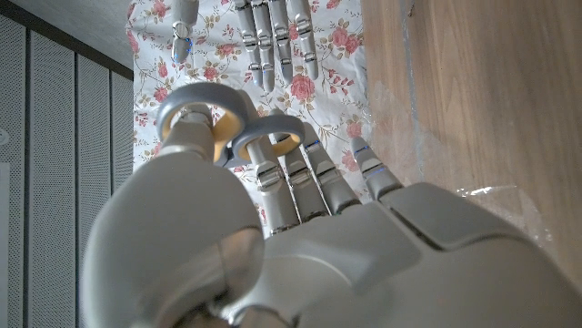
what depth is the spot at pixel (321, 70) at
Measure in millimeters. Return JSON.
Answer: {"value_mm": 667}
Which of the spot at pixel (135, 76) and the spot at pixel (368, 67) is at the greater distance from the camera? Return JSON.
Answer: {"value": "spot at pixel (135, 76)"}
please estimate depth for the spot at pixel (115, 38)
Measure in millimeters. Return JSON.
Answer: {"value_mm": 1253}
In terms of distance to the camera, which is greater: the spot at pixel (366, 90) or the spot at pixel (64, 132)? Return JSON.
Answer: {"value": "spot at pixel (64, 132)"}
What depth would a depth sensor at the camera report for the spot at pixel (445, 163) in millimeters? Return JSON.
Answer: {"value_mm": 259}
